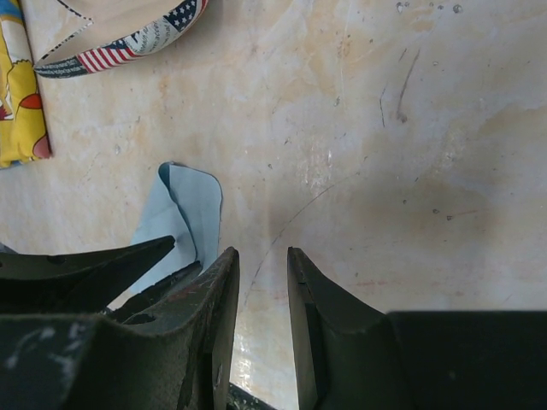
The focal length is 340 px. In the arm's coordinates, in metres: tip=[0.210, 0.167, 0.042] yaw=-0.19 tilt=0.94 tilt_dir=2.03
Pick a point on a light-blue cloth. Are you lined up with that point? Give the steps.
Light-blue cloth: pixel (185, 200)
Where the gripper would land if it went straight down: (307, 238)
Gap right in the picture ≈ -0.100 m
Gap up in the picture ≈ 0.009 m
Picture right, in the arm's axes = (cos(yaw), sin(yaw)) = (cos(-0.19), sin(-0.19)) = (0.982, -0.189)
Picture up, in the arm's axes = (-sin(yaw), cos(yaw)) = (0.189, 0.982)
Move = gap right × picture right + gap up × picture up = -0.100 × (0.982, -0.189) + 0.009 × (0.189, 0.982) = (-0.096, 0.028) m
New position = tip + move = (0.210, 0.167) + (-0.096, 0.028) = (0.114, 0.195) m
Distance to move = √((-0.096)² + 0.028²) = 0.100 m
Lined up (within 0.02 m)? 0.100 ≥ 0.02, so no
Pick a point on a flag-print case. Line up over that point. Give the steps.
Flag-print case: pixel (99, 49)
Where the gripper would land if it went straight down: (307, 238)
Gap right in the picture ≈ -0.093 m
Gap up in the picture ≈ 0.096 m
Picture right, in the arm's axes = (cos(yaw), sin(yaw)) = (cos(-0.19), sin(-0.19)) = (0.982, -0.189)
Picture up, in the arm's axes = (-sin(yaw), cos(yaw)) = (0.189, 0.982)
Move = gap right × picture right + gap up × picture up = -0.093 × (0.982, -0.189) + 0.096 × (0.189, 0.982) = (-0.073, 0.112) m
New position = tip + move = (0.210, 0.167) + (-0.073, 0.112) = (0.137, 0.279) m
Distance to move = √((-0.073)² + 0.112²) = 0.134 m
Lined up already (within 0.02 m)? 0.134 ≥ 0.02, so no
